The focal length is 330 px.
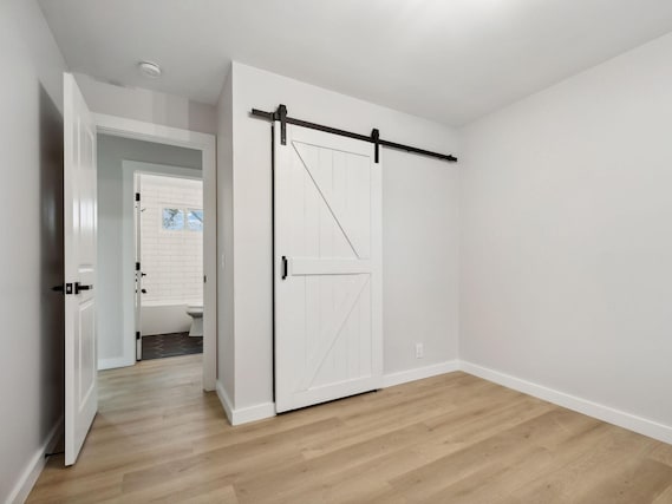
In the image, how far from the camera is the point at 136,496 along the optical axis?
5.30 ft

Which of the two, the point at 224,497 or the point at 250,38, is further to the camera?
the point at 250,38

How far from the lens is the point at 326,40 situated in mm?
2143

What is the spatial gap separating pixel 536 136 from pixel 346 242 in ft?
6.04

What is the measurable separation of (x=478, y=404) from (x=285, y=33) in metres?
2.98

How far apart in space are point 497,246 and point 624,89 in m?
1.44

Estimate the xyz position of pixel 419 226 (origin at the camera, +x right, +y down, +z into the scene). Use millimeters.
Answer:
(834, -257, 3220)

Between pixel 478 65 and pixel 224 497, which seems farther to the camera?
pixel 478 65

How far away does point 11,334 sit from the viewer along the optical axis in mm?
1567

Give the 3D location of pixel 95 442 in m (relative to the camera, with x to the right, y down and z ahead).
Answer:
(-1.49, 1.18, 2.12)

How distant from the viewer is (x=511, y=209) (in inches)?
114

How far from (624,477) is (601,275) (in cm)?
125

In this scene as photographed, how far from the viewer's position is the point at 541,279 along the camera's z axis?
8.75ft

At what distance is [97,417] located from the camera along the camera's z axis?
2481 millimetres

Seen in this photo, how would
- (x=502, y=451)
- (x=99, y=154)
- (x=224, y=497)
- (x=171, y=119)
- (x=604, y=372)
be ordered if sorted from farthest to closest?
(x=99, y=154), (x=171, y=119), (x=604, y=372), (x=502, y=451), (x=224, y=497)

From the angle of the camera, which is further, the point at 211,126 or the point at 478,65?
the point at 211,126

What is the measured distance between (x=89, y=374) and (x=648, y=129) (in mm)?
4023

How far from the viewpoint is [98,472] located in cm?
181

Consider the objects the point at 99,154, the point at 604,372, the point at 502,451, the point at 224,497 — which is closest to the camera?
the point at 224,497

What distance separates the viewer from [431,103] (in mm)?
2954

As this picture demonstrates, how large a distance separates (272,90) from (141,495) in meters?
2.58

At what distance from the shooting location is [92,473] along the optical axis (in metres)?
1.80

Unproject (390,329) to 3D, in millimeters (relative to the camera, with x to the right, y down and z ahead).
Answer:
(511, 722, 3042)
